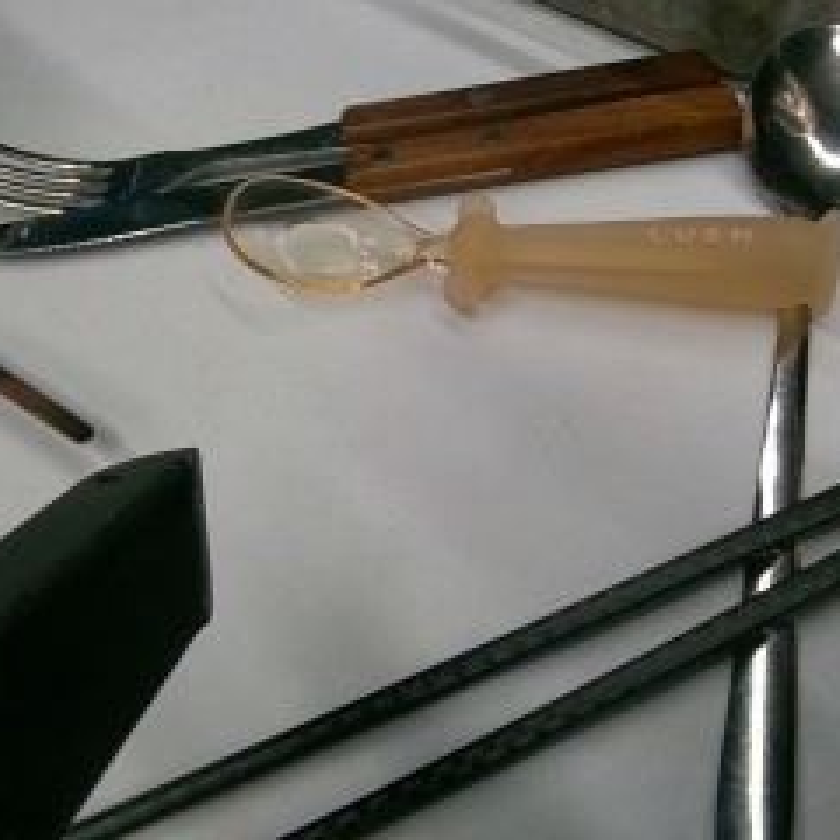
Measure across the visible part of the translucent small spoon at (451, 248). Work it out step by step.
Real size ≈ 13.9 cm
Opposite edges: (225, 232), (839, 276)
Apparent size = sqrt((839 - 225)^2 + (276 - 232)^2) = 616 px
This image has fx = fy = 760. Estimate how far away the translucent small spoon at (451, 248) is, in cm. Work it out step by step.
Depth = focal length * real size / apparent size = 760 * 13.9 / 616 = 17.1 cm
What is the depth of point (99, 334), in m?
0.171
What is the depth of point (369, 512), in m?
0.138
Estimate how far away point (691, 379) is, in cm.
14.9
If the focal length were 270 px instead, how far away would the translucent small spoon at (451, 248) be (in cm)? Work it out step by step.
Depth = focal length * real size / apparent size = 270 * 13.9 / 616 = 6.1 cm
